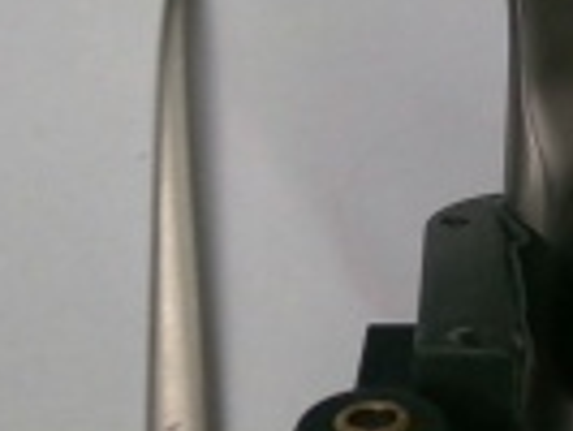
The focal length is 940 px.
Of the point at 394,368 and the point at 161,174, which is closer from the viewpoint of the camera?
the point at 394,368

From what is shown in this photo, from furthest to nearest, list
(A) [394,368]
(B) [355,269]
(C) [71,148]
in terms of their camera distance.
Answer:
(C) [71,148] > (B) [355,269] > (A) [394,368]

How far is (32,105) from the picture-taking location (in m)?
0.195

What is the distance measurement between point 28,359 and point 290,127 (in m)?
0.064

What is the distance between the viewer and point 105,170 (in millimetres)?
187

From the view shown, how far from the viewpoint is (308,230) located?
17.2cm

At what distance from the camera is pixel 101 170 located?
0.187 meters

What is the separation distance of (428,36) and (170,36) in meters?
0.051

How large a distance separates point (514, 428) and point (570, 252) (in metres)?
0.028

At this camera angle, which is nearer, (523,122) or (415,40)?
(523,122)

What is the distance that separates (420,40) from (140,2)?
0.058 metres

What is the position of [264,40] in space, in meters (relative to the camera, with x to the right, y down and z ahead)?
(-0.003, -0.034, 0.184)

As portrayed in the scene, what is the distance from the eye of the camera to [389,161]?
17.1 cm

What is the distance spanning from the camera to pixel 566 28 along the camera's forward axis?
9.1 centimetres

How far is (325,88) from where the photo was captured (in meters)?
0.178

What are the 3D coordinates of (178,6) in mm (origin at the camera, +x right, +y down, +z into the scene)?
(-20, -41, 189)

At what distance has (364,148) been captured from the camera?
0.173 metres

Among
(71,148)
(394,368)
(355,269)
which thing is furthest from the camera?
(71,148)

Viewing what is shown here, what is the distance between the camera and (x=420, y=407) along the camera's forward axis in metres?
0.072

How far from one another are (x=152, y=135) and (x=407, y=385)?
0.116 metres

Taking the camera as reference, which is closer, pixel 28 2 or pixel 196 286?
pixel 196 286

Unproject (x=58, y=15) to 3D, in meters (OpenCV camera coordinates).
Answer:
(-0.045, -0.040, 0.198)

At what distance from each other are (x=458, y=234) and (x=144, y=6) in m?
0.115
